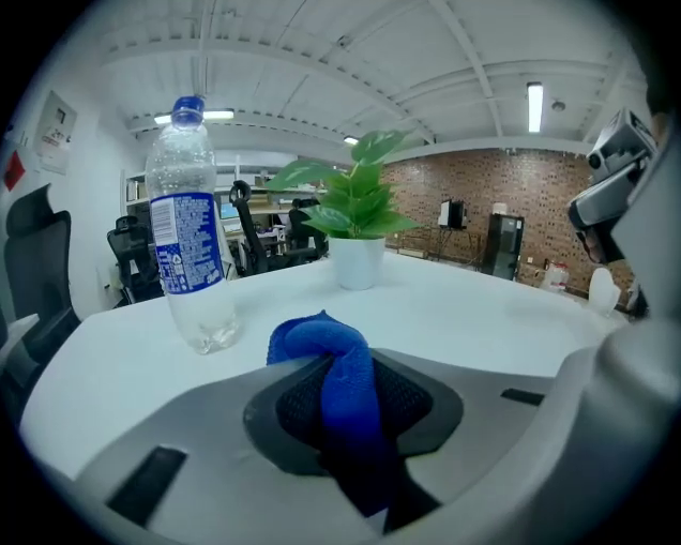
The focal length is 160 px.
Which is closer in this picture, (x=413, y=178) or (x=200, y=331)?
(x=200, y=331)

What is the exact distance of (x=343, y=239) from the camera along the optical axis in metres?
0.227

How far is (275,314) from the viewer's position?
0.645 ft

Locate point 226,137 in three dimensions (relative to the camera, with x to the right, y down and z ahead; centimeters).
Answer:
(-230.6, -268.4, 225.0)

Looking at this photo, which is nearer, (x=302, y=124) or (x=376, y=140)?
(x=376, y=140)

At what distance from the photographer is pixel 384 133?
0.483 feet

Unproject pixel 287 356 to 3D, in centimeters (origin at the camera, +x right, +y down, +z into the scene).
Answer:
(-3.8, 5.9, 10.5)

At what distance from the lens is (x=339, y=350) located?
0.099 meters

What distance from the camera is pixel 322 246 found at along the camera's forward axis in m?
2.160

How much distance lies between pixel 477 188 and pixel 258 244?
4.108m

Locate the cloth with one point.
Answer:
(344, 388)

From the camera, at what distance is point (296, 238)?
2.044 metres

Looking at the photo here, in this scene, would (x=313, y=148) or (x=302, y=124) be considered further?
(x=313, y=148)

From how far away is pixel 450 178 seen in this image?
9.461 feet

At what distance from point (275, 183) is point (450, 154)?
4501 mm

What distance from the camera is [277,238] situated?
2.781 metres

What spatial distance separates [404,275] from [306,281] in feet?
0.642

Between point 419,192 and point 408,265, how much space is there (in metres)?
3.992
